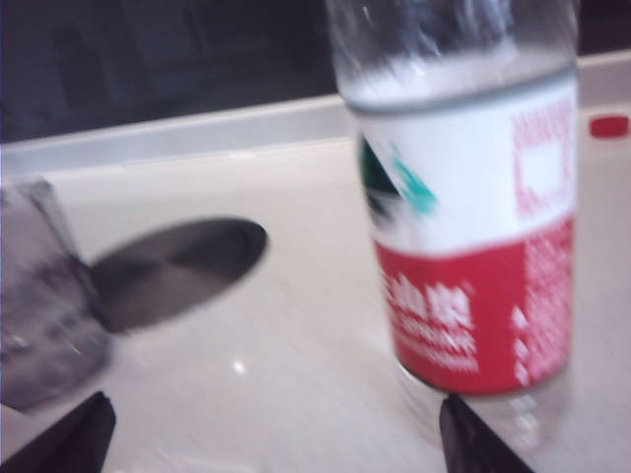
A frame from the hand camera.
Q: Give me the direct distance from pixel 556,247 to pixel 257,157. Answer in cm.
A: roughly 52.9cm
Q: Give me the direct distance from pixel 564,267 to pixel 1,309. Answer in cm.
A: roughly 23.7cm
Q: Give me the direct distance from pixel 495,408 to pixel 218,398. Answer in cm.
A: roughly 13.4cm
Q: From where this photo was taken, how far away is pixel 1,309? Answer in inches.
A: roughly 8.3in
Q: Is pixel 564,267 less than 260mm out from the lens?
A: yes
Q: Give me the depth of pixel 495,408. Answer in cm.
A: roughly 14.7cm
